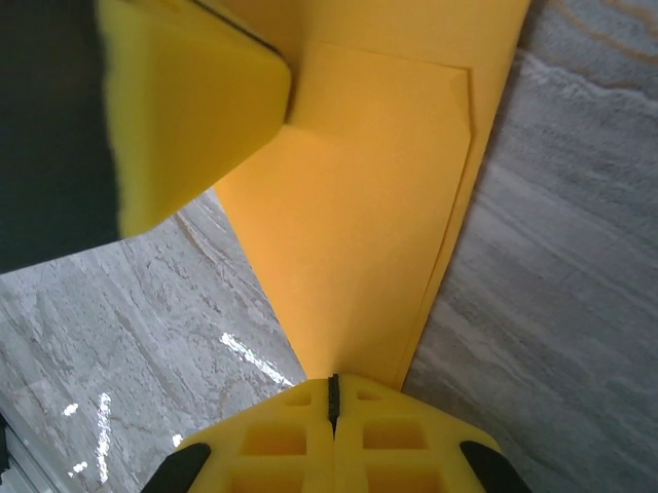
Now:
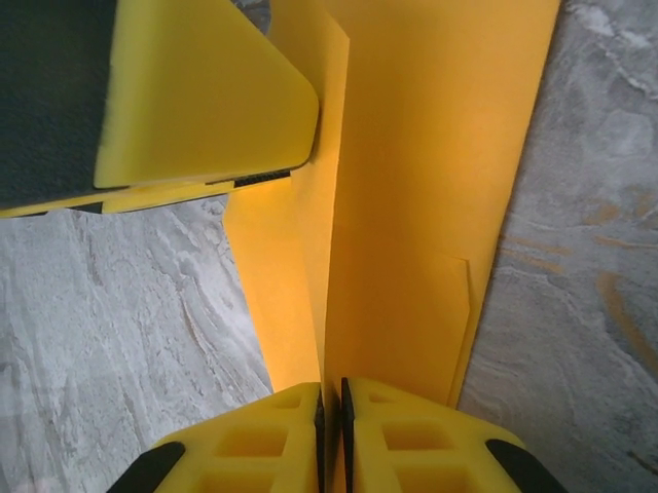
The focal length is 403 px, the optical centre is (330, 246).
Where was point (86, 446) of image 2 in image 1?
[84, 364]
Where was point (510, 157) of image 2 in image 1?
out of view
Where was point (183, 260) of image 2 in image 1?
hidden
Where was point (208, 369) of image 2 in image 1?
[222, 282]
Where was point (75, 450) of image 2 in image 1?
[72, 368]
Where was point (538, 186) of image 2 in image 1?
out of view
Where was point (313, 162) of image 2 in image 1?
moved
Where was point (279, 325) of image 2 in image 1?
[323, 224]
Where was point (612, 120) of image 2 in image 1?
out of view
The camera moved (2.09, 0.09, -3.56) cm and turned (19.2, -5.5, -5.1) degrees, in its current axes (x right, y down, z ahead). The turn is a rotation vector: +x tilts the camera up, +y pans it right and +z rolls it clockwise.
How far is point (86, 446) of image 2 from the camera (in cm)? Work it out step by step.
In image 1: (84, 364)
Lens distortion: small
Corrected for the turn = (84, 364) rotated by (-19.2, 5.5, 5.1) degrees = (84, 495)
Parallax in y = 495 - 446 = 49 px
Pixels from centre = 495 - 246 = 249 px
Depth = (focal length * move down - pixels from centre * move ahead) / parallax = (403 * 0.09 - 249 * (-3.56)) / 49 = (36.27 - (-886.44)) / 49 = 922.71 / 49 = 18.8 cm
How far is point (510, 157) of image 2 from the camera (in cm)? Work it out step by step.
In image 1: out of view, so can't triangulate
Depth: about 8.2 cm
